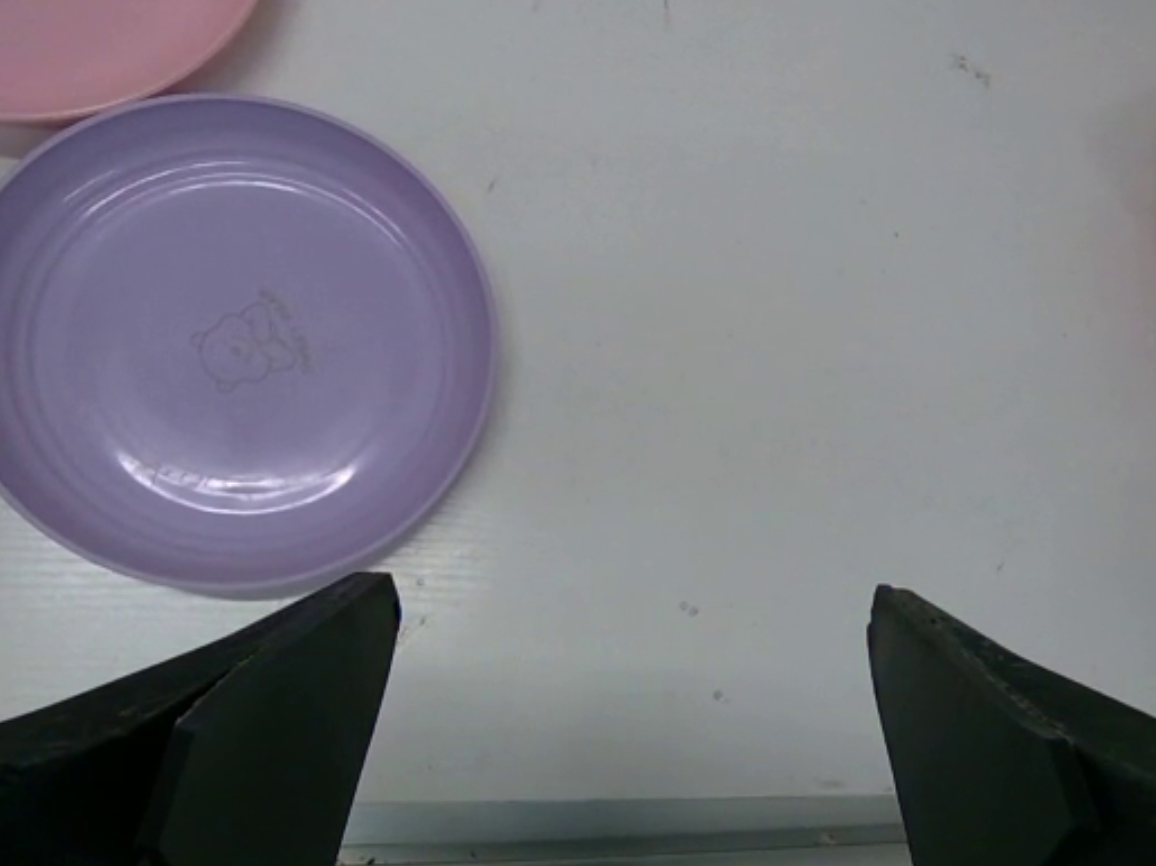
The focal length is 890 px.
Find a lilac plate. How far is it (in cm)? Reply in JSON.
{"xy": [221, 330], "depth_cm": 35.4}
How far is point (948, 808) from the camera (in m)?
0.106
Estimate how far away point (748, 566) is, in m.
0.404
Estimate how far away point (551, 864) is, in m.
0.372
